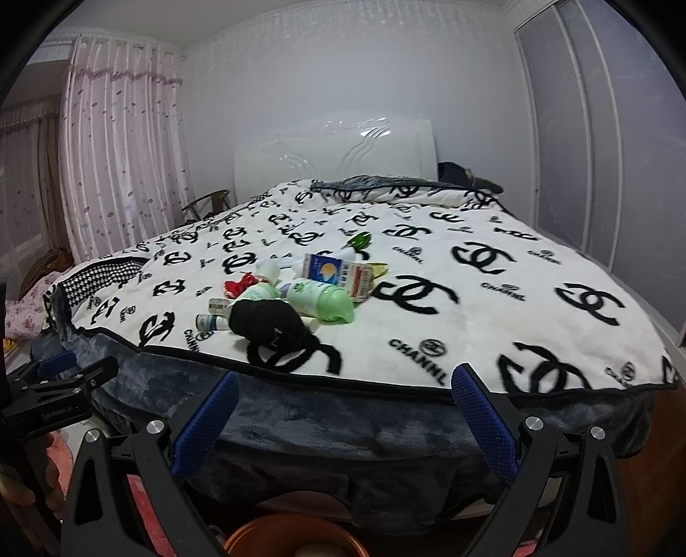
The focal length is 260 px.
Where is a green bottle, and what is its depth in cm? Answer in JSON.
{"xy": [327, 302], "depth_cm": 32.1}
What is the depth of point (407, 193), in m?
0.92
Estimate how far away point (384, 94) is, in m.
1.75
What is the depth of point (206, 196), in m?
2.33
